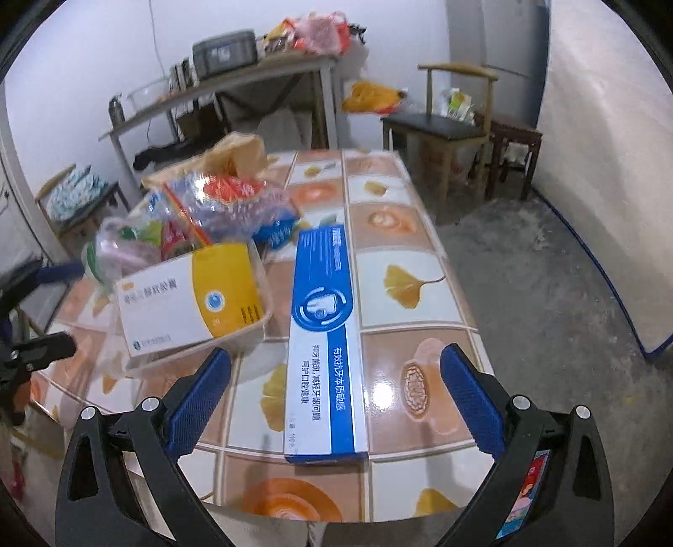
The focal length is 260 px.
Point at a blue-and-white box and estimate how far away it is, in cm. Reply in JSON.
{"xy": [326, 428], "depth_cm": 12.1}
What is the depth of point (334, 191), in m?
0.371
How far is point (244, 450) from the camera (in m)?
0.141
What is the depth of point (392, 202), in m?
0.332
